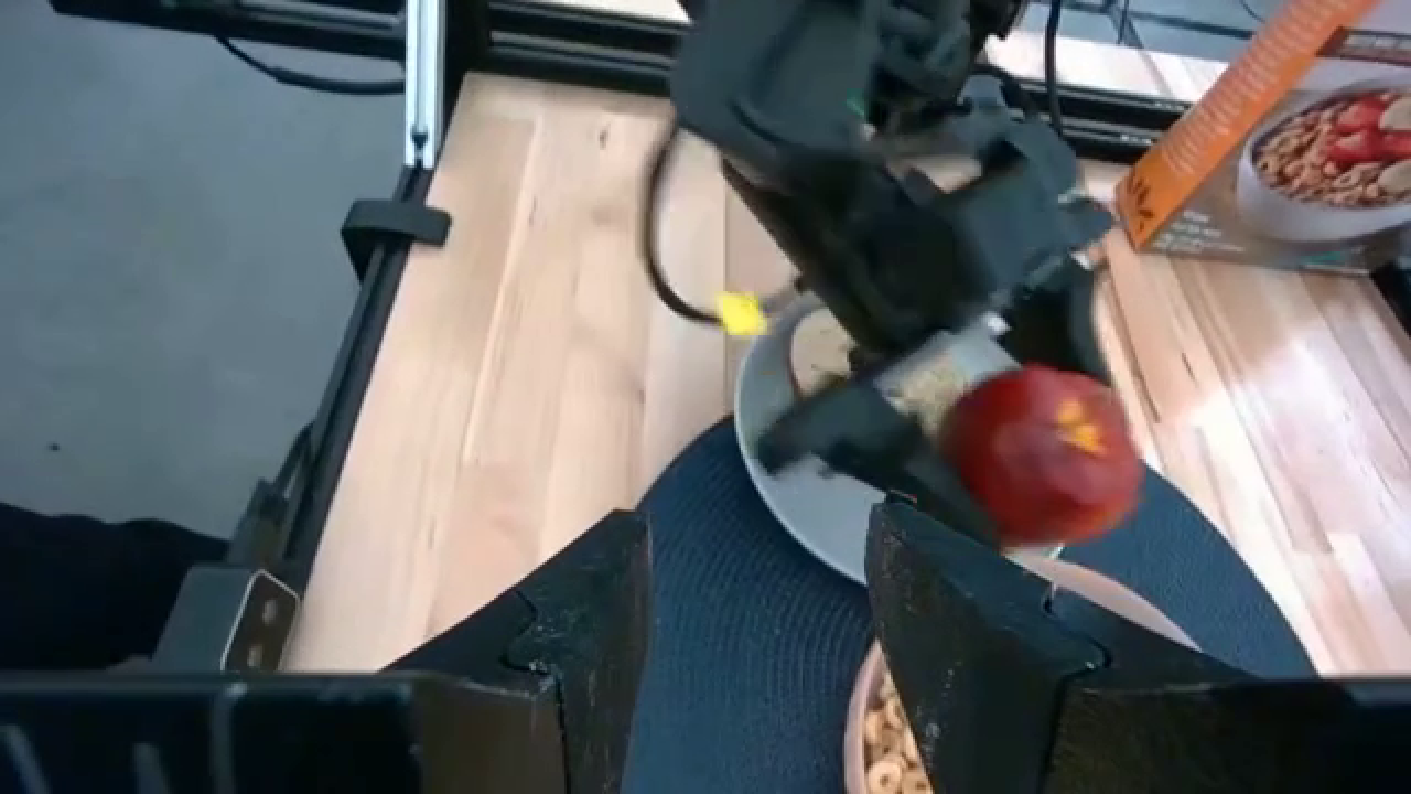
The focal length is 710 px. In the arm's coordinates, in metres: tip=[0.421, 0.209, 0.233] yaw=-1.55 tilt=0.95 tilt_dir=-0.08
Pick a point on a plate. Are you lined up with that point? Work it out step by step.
Plate: pixel (821, 503)
Spot straight below the gripper: (653, 746)
Error right in the image ≈ 0.080 m
Error up in the image ≈ 0.111 m
Image right, in the arm's axes = (cos(yaw), sin(yaw)) = (cos(-1.55), sin(-1.55)) = (0.021, -1.000)
Image up, in the arm's axes = (-sin(yaw), cos(yaw)) = (1.000, 0.021)
Move = error right · image right + error up · image up = 0.080 · (0.021, -1.000) + 0.111 · (1.000, 0.021) = (0.113, -0.078) m
Goal = tip + move = (0.421, 0.209) + (0.113, -0.078) = (0.534, 0.131) m
Length of the move = √(0.113² + (-0.078)²) = 0.137 m
Lined up (within 0.02 m)? 0.137 ≥ 0.02, so no
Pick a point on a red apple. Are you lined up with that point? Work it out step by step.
Red apple: pixel (1037, 440)
Spot straight below the gripper: (653, 746)
Error right in the image ≈ 0.140 m
Error up in the image ≈ 0.097 m
Image right, in the arm's axes = (cos(yaw), sin(yaw)) = (cos(-1.55), sin(-1.55)) = (0.021, -1.000)
Image up, in the arm's axes = (-sin(yaw), cos(yaw)) = (1.000, 0.021)
Move = error right · image right + error up · image up = 0.140 · (0.021, -1.000) + 0.097 · (1.000, 0.021) = (0.100, -0.138) m
Goal = tip + move = (0.421, 0.209) + (0.100, -0.138) = (0.521, 0.071) m
Length of the move = √(0.100² + (-0.138)²) = 0.170 m
Lined up (within 0.02 m)? 0.170 ≥ 0.02, so no
